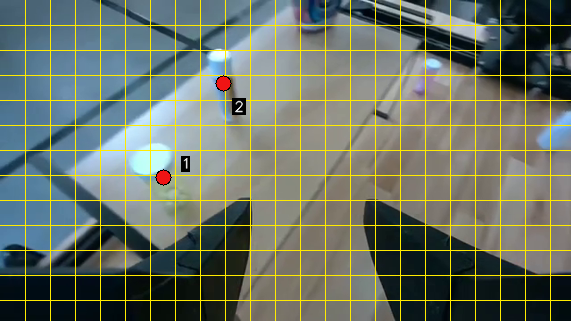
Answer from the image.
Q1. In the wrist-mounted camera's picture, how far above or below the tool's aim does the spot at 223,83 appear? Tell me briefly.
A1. Target offset 3.4 cm up.

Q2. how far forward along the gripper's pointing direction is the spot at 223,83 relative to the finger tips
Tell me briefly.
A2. That'd be 16.8 cm.

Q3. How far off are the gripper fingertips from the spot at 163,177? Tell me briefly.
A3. The spot at 163,177 is 12.7 cm away.

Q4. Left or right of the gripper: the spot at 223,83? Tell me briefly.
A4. My answer: left.

